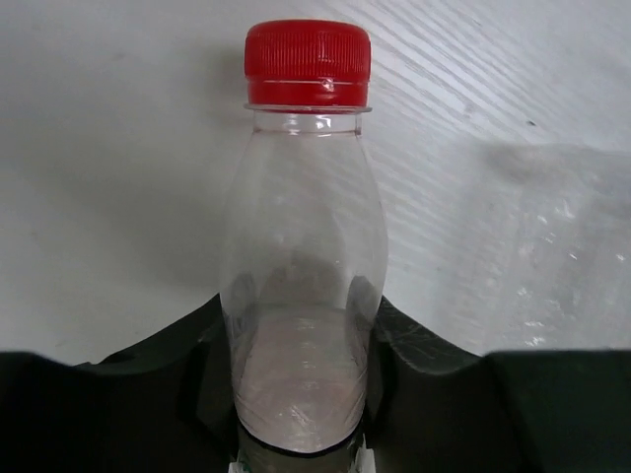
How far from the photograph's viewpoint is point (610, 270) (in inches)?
7.28

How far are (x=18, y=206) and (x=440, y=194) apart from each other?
157 millimetres

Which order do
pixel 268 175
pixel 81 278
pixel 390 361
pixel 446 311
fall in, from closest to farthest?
pixel 390 361, pixel 268 175, pixel 81 278, pixel 446 311

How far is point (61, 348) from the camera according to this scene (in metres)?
0.16

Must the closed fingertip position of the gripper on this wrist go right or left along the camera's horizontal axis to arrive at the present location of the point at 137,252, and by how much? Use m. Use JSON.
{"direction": "left", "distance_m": 0.063}

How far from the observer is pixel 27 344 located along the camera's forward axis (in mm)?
153

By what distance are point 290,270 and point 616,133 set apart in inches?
6.07

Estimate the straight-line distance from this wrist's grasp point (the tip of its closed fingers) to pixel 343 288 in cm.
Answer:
4.9

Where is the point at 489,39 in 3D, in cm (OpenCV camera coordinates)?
(6.2, -7.3, 13.8)

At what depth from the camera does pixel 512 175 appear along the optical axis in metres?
0.16

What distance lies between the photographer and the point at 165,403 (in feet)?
0.18

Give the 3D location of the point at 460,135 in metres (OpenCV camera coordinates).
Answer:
(0.055, -0.041, 0.149)

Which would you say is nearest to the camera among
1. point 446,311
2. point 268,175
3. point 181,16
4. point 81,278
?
point 268,175

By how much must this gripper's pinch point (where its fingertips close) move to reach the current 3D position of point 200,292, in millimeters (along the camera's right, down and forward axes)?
(-42, 4, 7)

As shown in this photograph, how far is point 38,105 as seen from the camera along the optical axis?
0.407ft

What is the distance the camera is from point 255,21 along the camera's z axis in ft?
0.41

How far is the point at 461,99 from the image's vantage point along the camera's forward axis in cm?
14.4

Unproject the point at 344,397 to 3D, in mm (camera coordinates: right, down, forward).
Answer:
(7, 42, 103)

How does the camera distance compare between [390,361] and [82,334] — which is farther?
[82,334]

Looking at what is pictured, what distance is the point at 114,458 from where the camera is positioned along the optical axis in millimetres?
49

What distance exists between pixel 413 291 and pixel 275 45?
0.12 meters

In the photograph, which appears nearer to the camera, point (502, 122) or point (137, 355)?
point (137, 355)

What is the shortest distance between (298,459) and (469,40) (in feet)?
0.48

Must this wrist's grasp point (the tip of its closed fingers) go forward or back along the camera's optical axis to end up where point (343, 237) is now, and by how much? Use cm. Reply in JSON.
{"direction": "back", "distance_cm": 4.9}

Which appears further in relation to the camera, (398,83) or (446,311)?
(446,311)

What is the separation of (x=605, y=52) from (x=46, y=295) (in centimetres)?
23.4

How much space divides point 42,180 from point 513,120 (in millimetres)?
175
